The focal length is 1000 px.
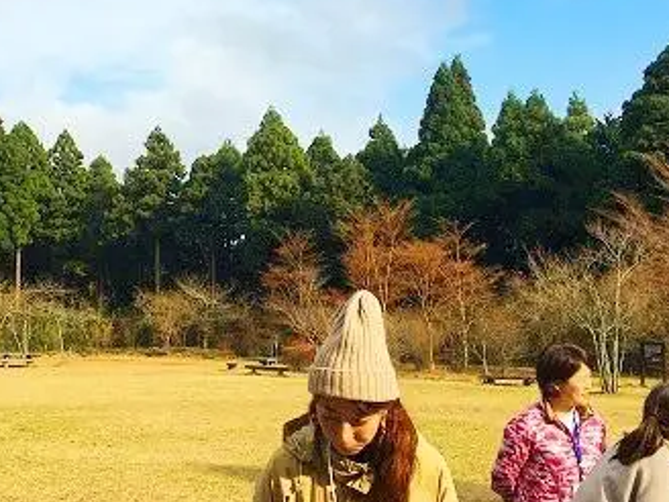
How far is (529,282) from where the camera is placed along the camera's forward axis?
34.1 m

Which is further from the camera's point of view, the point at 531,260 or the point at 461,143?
the point at 461,143

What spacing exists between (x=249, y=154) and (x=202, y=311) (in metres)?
7.05

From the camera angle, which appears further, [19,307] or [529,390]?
[19,307]

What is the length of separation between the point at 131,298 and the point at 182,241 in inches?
149

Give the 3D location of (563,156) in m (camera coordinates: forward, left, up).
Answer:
(36.24, -7.96, 3.34)

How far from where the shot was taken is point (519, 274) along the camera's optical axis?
35.3 metres

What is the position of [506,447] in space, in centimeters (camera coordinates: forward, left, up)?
(423, -70, -81)

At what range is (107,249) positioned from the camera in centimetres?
4567

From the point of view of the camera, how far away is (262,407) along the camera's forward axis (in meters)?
19.6

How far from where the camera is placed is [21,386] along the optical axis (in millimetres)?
24293

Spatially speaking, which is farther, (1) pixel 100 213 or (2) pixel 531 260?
(1) pixel 100 213

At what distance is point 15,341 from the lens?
39136 mm

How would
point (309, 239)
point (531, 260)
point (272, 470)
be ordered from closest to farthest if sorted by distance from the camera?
point (272, 470), point (531, 260), point (309, 239)

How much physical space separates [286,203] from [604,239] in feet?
50.7

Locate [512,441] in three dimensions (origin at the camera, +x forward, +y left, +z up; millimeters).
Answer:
(4209, -717, -775)

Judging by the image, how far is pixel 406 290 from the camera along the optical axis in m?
34.6

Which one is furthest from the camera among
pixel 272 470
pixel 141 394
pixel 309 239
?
pixel 309 239

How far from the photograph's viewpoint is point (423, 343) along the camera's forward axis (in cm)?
3257

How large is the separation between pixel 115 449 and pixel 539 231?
82.9 feet

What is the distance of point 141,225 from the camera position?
44.8 metres

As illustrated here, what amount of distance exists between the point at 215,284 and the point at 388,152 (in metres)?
9.27

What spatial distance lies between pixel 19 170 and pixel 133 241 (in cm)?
617
